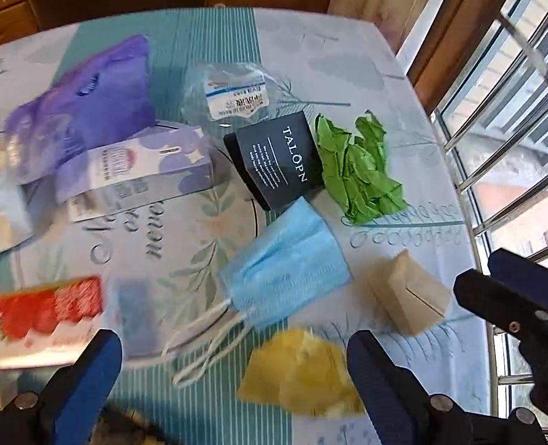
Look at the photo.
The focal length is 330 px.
[INFO] the lilac carton at pixel (x=136, y=165)-the yellow crumple at pixel (x=301, y=375) closer to camera: The yellow crumple
[INFO] distance from camera to the blue face mask at pixel (x=285, y=271): 21.0 cm
[INFO] the red-and-white wrapper at pixel (x=24, y=319) z distance from camera: 14.7 cm
[INFO] the tan box at pixel (x=407, y=293) camera distance: 21.3 cm
[INFO] shallower of the point at (x=362, y=48) and the point at (x=165, y=244): The point at (x=165, y=244)
[INFO] depth to the table at pixel (x=338, y=48): 34.7 cm
[INFO] viewer distance to the black TALOPN box at pixel (x=277, y=160): 22.6 cm
[INFO] more distant of the purple bag at pixel (x=93, y=101) / the point at (x=368, y=105): The point at (x=368, y=105)
